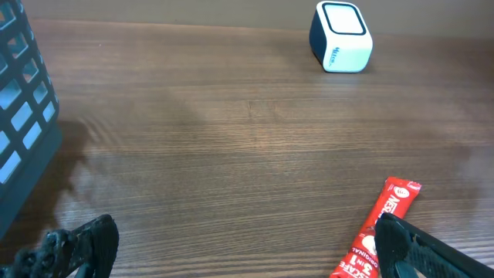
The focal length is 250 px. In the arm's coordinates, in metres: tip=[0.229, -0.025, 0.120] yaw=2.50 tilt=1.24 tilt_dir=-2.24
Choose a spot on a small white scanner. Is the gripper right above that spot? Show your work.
Small white scanner: pixel (340, 38)
Where the gripper would land: below the image
Error right in the image ≈ 0.166 m
Error up in the image ≈ 0.385 m
Image right, in the arm's axes = (cos(yaw), sin(yaw)) = (cos(2.50), sin(2.50)) = (-0.801, 0.598)
Image up, in the arm's axes = (-sin(yaw), cos(yaw)) = (-0.598, -0.801)
Move = error right × image right + error up × image up = 0.166 × (-0.801, 0.598) + 0.385 × (-0.598, -0.801) = (-0.363, -0.209) m
Target = tip + move = (0.229, -0.025) + (-0.363, -0.209) = (-0.134, -0.234) m
Distance to move = √((-0.363)² + (-0.209)²) = 0.419 m
Lined up (within 0.02 m)? 0.419 ≥ 0.02, so no
